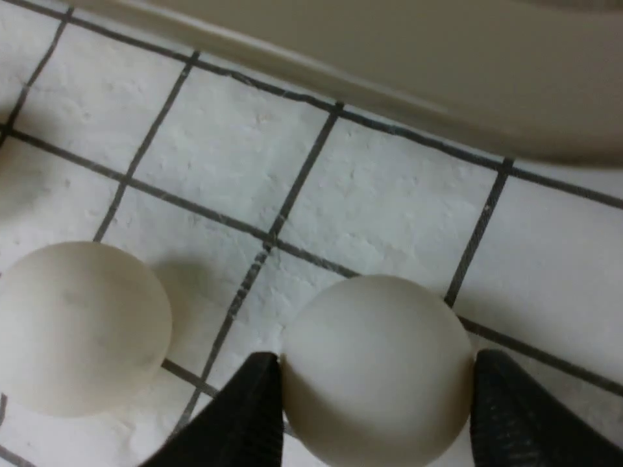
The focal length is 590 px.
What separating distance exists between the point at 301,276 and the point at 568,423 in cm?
7.9

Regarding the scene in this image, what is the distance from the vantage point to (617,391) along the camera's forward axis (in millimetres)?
121

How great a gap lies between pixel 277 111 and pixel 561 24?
0.118 metres

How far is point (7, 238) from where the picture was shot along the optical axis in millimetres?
181

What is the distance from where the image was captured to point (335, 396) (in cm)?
10.3

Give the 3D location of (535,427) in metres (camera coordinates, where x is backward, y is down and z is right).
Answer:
(-0.082, 0.028, 0.032)

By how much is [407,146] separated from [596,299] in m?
0.059

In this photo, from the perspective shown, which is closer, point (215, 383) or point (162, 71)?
point (215, 383)

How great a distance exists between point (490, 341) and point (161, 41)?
12.9 centimetres

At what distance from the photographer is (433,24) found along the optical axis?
56 millimetres

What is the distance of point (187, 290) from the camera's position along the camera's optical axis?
0.158 m

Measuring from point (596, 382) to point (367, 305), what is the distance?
2.16 inches

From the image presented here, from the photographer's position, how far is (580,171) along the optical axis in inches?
5.35

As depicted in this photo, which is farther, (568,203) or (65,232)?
(65,232)

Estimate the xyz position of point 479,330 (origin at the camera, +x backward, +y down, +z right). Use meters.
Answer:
(-0.133, 0.022, 0.039)

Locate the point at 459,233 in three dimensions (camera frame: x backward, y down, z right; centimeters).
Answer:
(-14.1, 0.0, 3.6)

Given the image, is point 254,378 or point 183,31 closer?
point 183,31

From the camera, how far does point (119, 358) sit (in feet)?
0.422

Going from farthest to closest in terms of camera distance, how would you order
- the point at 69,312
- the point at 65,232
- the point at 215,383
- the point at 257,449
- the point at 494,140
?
the point at 65,232
the point at 215,383
the point at 69,312
the point at 257,449
the point at 494,140

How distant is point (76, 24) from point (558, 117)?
0.180 m

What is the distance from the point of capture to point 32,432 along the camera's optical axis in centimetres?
16.1

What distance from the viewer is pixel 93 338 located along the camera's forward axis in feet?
0.413

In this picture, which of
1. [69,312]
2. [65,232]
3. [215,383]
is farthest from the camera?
[65,232]
